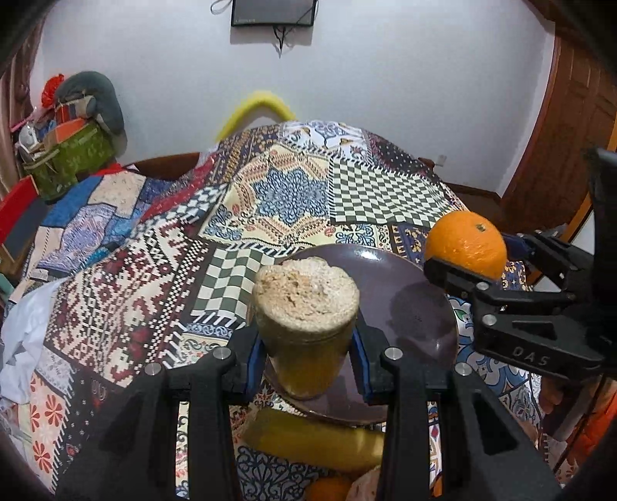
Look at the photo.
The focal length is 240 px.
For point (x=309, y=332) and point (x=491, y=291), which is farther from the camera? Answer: Point (x=491, y=291).
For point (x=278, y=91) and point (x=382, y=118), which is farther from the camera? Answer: Point (x=382, y=118).
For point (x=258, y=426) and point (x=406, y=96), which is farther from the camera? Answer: Point (x=406, y=96).
